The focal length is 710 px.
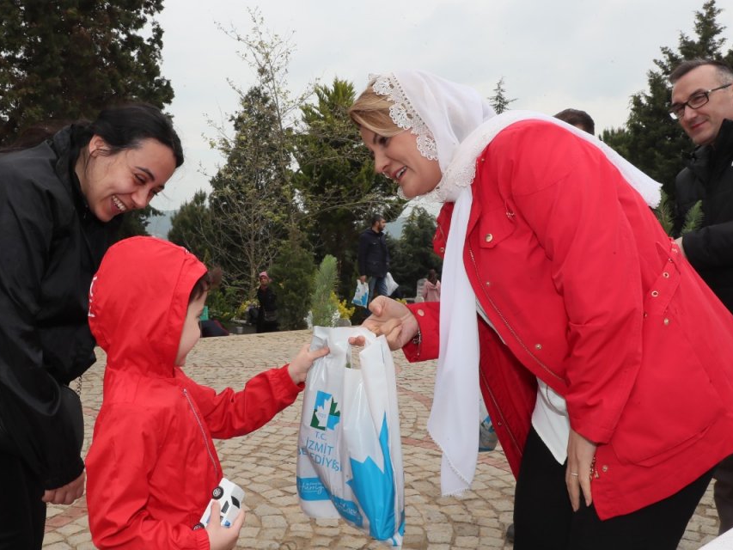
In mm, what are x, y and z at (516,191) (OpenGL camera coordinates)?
(386, 217, -1875)

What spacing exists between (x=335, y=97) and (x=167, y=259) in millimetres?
18775

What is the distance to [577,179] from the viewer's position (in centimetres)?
179

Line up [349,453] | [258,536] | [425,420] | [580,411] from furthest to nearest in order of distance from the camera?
[425,420] > [258,536] > [349,453] > [580,411]

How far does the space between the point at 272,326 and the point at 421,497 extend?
10484 millimetres

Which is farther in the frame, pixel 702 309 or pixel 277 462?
pixel 277 462

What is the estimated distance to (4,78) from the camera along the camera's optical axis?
48.9 ft

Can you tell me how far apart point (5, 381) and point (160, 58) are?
1917 centimetres

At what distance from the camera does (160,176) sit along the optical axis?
2.22 meters

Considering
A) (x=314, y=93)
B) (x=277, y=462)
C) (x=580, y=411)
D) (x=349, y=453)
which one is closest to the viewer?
(x=580, y=411)

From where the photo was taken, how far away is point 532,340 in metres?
1.93

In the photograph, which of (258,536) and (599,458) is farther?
(258,536)

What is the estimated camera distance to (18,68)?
15872 millimetres

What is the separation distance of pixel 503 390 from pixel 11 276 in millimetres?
1514

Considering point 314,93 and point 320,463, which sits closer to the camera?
point 320,463

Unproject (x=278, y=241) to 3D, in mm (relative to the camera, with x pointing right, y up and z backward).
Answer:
(-2339, 880, -18609)

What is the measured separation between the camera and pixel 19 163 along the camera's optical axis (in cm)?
186

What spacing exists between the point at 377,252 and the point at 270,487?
34.0ft

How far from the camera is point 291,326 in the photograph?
14868 millimetres

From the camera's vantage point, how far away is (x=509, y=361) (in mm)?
2305

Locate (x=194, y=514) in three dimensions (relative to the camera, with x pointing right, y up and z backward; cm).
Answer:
(-52, -73, -210)

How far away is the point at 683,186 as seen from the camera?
3752 millimetres

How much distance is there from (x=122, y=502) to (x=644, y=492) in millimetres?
1349
